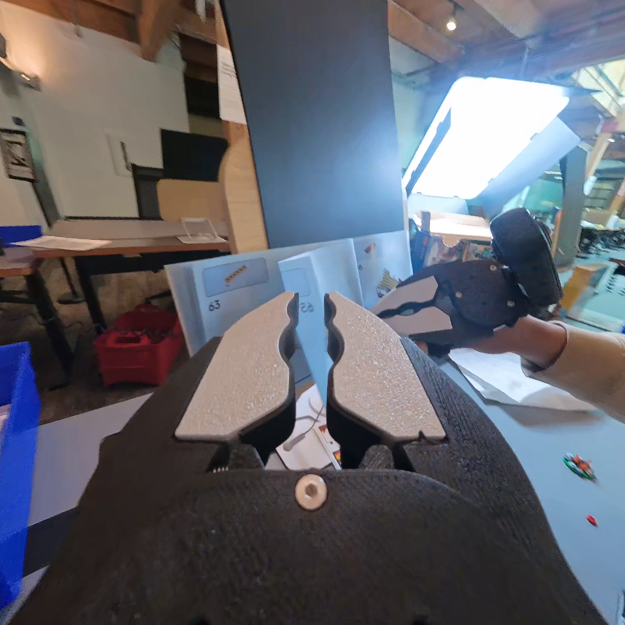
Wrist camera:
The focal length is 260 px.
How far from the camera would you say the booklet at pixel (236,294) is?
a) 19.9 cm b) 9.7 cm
a
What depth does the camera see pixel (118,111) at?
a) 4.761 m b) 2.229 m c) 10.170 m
a
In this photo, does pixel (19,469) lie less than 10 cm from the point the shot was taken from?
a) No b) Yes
a
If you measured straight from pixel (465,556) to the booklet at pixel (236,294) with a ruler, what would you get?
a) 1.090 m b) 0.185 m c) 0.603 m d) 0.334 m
b
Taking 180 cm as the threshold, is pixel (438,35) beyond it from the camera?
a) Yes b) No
a
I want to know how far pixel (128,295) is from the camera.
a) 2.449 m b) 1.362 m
a
